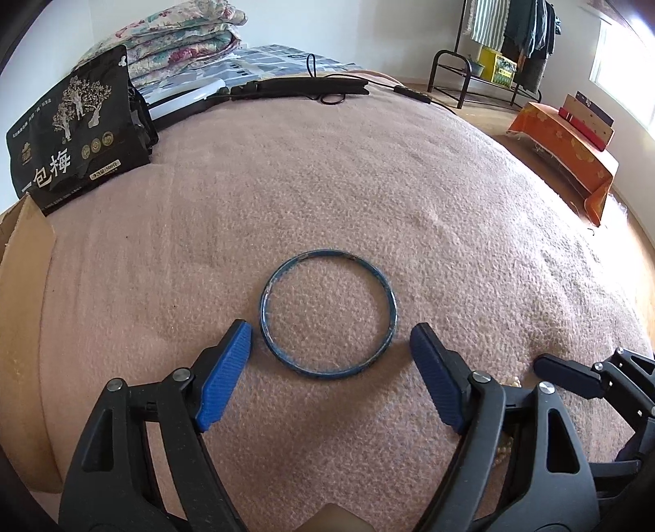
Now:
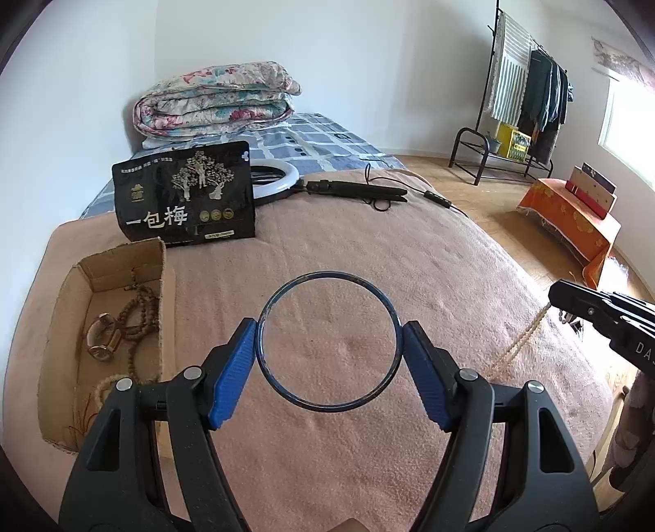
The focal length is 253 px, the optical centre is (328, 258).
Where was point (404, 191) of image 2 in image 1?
[364, 82]
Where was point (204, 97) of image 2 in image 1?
[139, 47]
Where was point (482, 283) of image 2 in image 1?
[494, 188]
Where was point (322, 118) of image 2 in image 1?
[278, 47]
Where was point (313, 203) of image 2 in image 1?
[236, 109]
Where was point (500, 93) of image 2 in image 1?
[479, 15]
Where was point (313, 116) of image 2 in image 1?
[268, 46]
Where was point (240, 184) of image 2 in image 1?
[118, 97]
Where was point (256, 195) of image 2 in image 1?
[157, 114]
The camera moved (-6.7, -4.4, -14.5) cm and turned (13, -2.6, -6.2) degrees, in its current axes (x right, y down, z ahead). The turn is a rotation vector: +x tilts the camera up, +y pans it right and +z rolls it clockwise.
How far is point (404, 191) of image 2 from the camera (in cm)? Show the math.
Same point in image 1: (364, 82)
Lens distortion: too large to triangulate
Depth ≈ 51.4 cm
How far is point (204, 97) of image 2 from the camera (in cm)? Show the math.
Same point in image 1: (139, 47)
Lens distortion: too large to triangulate
Depth ≈ 80.6 cm
